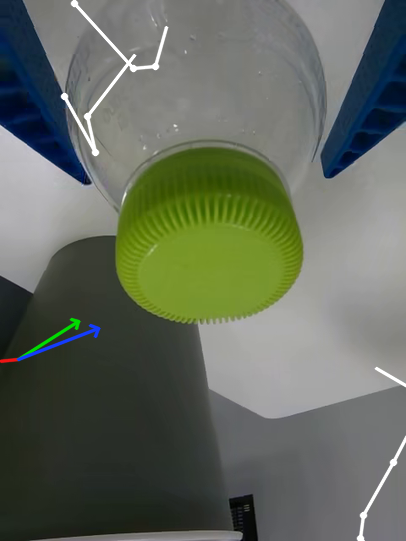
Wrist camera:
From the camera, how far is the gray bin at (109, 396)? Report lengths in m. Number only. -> 0.204
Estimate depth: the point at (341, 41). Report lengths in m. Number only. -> 0.210
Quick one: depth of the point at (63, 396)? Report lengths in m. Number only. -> 0.199
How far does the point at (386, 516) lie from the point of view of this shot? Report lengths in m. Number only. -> 1.227
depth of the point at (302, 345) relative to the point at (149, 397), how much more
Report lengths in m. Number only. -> 0.299
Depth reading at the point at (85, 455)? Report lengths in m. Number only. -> 0.176
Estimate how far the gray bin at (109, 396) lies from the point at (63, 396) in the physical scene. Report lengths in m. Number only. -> 0.027
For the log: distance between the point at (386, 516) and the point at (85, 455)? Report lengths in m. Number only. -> 1.527
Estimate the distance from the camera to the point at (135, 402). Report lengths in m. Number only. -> 0.207
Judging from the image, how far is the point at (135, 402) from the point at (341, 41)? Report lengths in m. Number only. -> 0.264
